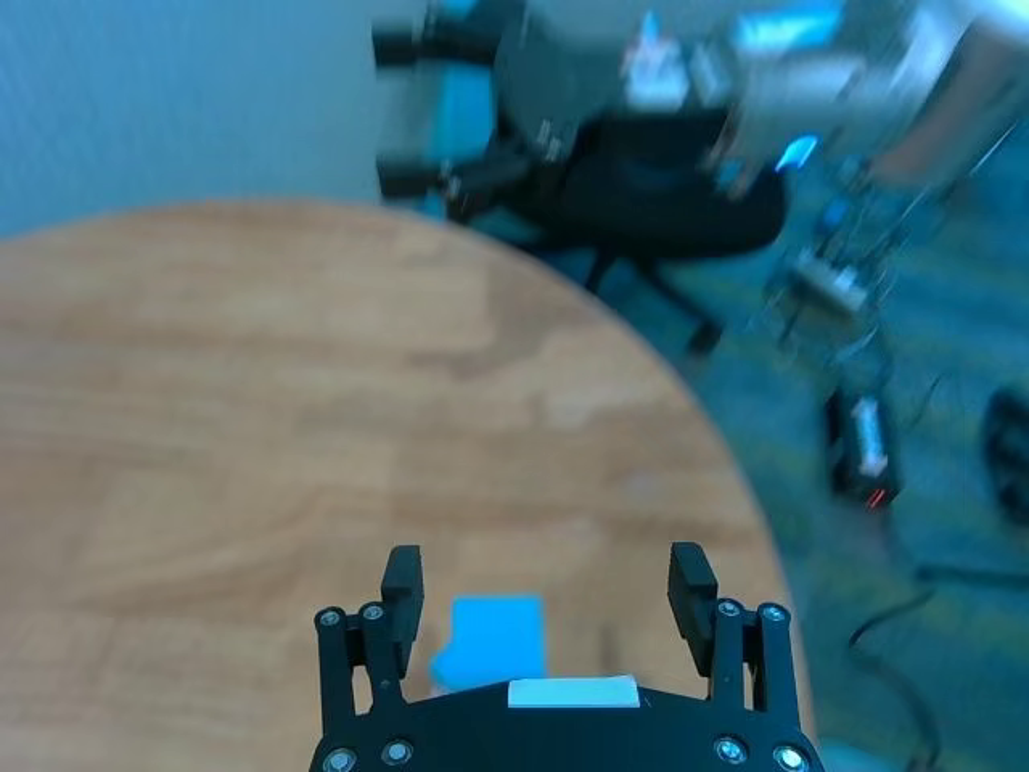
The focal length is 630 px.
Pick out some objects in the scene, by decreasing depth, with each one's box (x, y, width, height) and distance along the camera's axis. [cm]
black power adapter: [826, 388, 76, 122], 116.2 cm
black office chair: [373, 11, 415, 343], 27.7 cm

